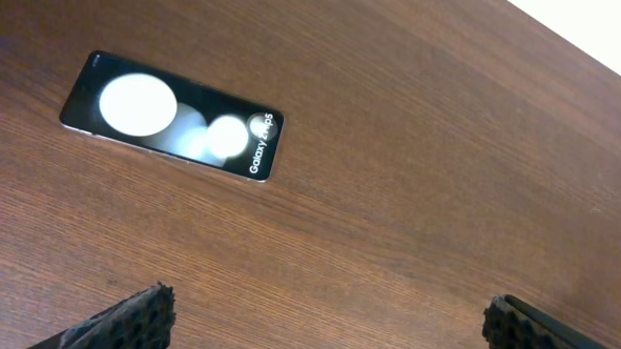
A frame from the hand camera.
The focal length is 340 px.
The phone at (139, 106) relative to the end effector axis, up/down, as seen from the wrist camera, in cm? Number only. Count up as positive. +1.1
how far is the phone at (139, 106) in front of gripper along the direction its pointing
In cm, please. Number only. 21.1
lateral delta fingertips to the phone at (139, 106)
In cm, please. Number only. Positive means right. -16.3
